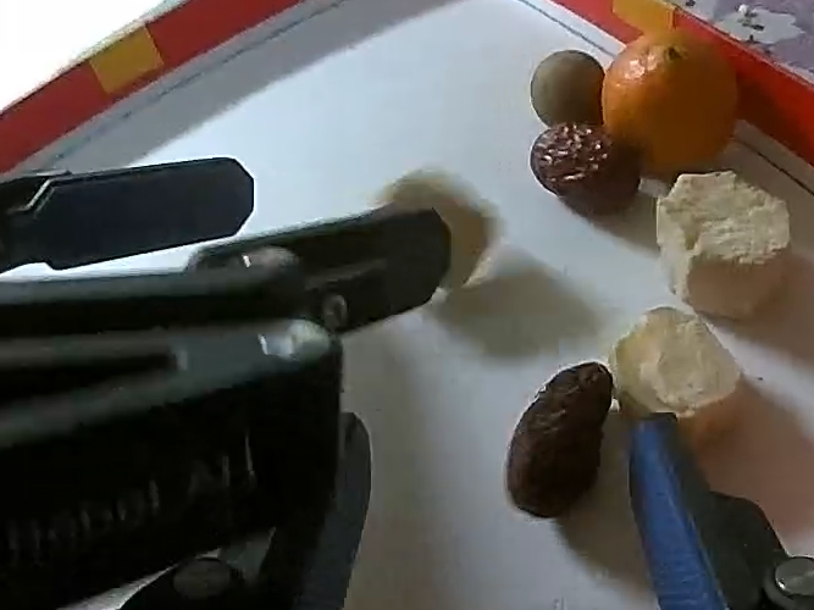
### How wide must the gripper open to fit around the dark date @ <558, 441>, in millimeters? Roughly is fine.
16 mm

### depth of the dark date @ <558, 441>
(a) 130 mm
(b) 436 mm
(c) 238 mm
a

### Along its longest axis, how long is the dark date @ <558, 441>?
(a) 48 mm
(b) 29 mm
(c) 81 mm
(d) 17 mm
b

